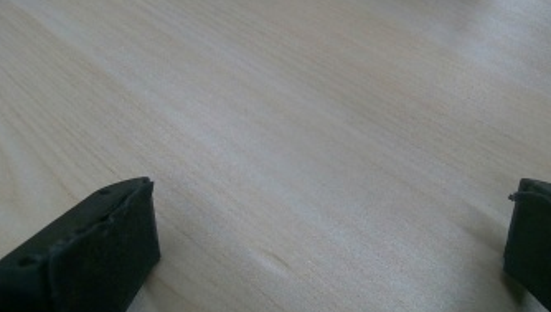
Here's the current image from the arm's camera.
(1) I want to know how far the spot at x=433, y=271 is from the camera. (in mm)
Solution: 93 mm
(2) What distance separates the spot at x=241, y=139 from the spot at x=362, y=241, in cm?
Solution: 4.8 cm
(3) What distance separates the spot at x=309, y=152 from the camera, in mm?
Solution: 111 mm
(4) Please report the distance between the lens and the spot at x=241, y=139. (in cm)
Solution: 11.5 cm
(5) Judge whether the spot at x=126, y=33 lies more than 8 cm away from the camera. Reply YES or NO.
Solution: YES
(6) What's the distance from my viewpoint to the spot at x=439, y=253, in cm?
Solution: 9.5 cm
